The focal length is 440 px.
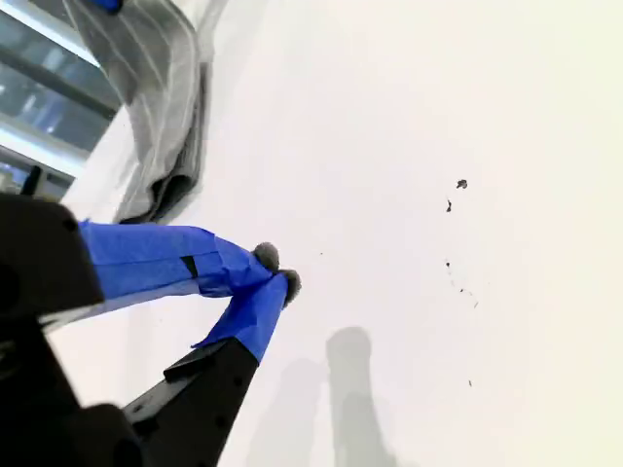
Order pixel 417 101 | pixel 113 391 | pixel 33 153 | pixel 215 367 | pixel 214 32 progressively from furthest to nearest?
pixel 33 153, pixel 214 32, pixel 113 391, pixel 417 101, pixel 215 367

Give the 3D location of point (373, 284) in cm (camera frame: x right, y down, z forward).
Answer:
(2.2, 2.0, 16.7)

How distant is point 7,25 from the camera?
232.5cm

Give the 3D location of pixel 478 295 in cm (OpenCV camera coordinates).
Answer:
(4.9, 1.9, 13.3)

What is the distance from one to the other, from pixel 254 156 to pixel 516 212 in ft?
0.623

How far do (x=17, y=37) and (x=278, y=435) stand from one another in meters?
2.992

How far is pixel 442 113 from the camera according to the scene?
0.173m

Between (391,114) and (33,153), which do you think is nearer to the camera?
(391,114)

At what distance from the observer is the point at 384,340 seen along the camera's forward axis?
0.153 m

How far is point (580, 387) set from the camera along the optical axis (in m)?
0.105

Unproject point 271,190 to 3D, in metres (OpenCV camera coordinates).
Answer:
(-0.026, -0.025, 0.254)

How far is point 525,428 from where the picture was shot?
110 millimetres

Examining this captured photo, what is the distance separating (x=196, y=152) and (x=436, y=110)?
252mm

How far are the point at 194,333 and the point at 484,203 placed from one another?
184 mm

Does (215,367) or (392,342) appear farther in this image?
(392,342)

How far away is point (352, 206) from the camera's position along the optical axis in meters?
0.193

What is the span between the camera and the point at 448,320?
0.450 ft

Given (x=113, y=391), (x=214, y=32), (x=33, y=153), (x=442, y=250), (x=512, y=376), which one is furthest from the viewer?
(x=33, y=153)

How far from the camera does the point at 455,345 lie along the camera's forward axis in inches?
5.22

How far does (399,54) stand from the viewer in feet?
0.690

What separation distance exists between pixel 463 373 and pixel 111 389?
0.272 m

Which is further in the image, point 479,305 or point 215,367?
point 479,305

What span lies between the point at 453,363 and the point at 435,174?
6.9 cm
